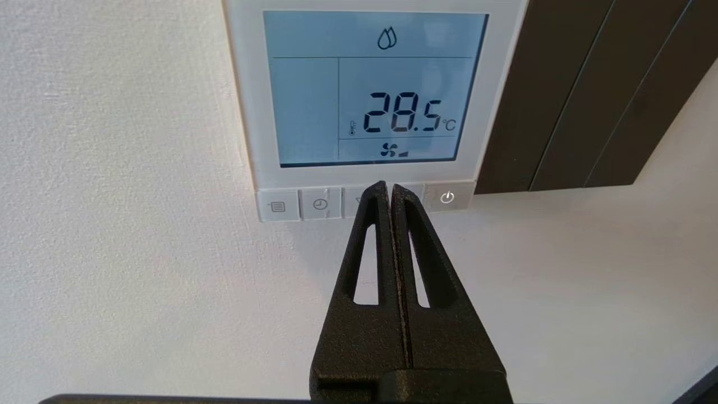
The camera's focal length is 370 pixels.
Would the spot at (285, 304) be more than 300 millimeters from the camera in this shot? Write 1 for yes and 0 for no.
0
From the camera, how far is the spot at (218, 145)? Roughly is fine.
142 millimeters or so.
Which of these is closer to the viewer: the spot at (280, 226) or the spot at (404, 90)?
The closer one is the spot at (404, 90).
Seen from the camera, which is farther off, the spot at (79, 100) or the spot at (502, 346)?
My answer is the spot at (502, 346).
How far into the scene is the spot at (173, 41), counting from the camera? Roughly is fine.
Somewhere near 117 millimeters.
